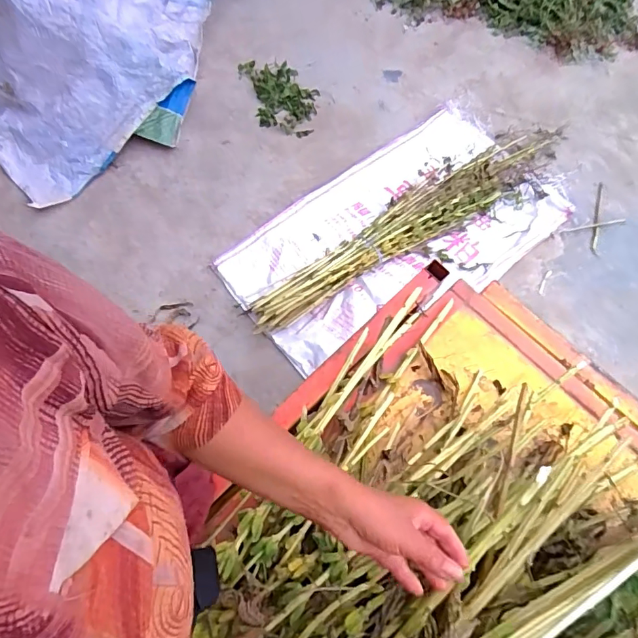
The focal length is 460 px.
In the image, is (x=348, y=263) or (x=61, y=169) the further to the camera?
(x=61, y=169)

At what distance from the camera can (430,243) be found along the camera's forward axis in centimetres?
149.7

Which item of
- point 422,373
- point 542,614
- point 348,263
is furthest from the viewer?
point 348,263

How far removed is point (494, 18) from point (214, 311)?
1612 millimetres

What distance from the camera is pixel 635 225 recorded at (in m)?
1.506

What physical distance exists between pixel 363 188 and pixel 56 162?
1.109m

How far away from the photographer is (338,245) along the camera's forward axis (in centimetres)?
142.6

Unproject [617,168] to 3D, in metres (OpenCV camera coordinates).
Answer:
(0.985, -0.502, 1.578)

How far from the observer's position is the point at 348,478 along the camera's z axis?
1.413 feet

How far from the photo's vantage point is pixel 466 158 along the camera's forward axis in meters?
1.568

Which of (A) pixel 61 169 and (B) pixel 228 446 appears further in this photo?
(A) pixel 61 169

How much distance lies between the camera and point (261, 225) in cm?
151.8

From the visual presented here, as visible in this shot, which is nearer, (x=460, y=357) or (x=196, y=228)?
(x=460, y=357)

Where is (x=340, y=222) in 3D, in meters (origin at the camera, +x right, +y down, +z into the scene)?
(0.069, -0.320, 1.514)

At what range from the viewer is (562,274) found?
1476 mm

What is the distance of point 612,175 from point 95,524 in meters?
1.810

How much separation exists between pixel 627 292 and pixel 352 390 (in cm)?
114.7

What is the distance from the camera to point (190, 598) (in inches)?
12.06

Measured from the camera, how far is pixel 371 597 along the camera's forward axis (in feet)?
1.844

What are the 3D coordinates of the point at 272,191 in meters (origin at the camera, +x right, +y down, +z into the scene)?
(-0.160, -0.438, 1.558)

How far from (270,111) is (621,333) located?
1.357m

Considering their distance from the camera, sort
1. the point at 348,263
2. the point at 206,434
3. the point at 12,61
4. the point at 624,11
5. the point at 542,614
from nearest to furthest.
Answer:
the point at 206,434 < the point at 542,614 < the point at 348,263 < the point at 12,61 < the point at 624,11

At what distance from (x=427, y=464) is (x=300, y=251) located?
0.945 meters
